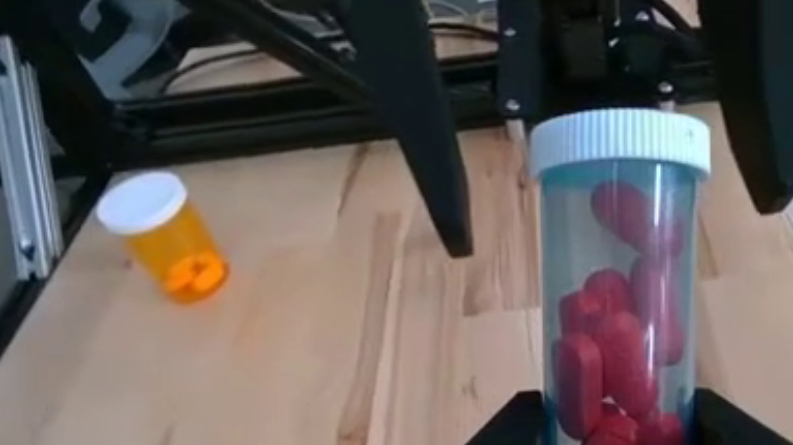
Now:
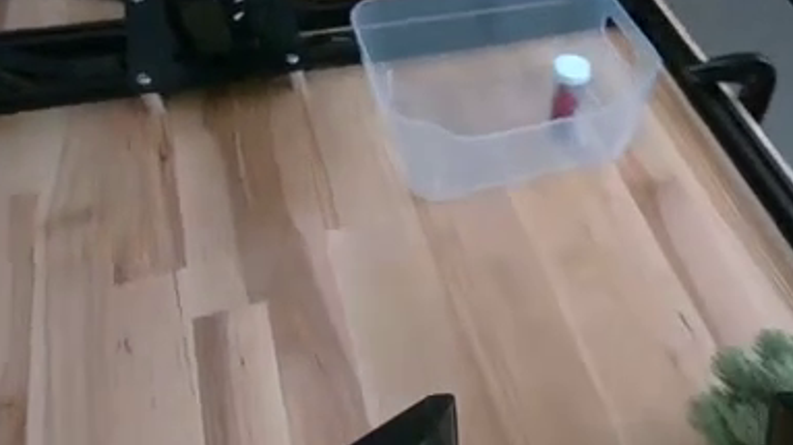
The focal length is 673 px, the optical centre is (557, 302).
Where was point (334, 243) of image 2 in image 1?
[712, 295]
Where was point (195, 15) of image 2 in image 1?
[577, 37]
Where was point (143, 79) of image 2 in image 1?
[513, 105]
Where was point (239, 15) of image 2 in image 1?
[614, 41]
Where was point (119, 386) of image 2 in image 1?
[460, 430]
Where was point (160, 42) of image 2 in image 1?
[530, 70]
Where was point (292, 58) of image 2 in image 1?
[665, 87]
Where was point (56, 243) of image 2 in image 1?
[413, 262]
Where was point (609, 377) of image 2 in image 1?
out of view
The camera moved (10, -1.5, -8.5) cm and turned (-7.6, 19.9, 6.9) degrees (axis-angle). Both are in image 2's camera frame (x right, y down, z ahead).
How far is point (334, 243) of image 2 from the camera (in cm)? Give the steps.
Same point in image 1: (712, 295)
Lens distortion: small
Corrected for the turn = (712, 295) rotated by (7.6, -19.9, -6.9) degrees = (468, 201)
Disparity in x = 468 - 334 = 134 px
Pixels from centre = 468 - 557 = -89 px
Depth = (focal length * move right - pixels from centre * move ahead) / disparity = (673 * 10 - (-89) * (-8.5)) / 134 = (6730 - 756.5) / 134 = 5973.5 / 134 = 44.6 cm
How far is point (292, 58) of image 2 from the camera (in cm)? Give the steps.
Same point in image 1: (665, 87)
Lens distortion: small
Corrected for the turn = (665, 87) rotated by (7.6, -19.9, -6.9) degrees = (394, -18)
Disparity in x = 394 - 292 = 102 px
Pixels from centre = 394 - 557 = -163 px
Depth = (focal length * move right - pixels from centre * move ahead) / disparity = (673 * 10 - (-163) * (-8.5)) / 102 = (6730 - 1385.5) / 102 = 5344.5 / 102 = 52.4 cm
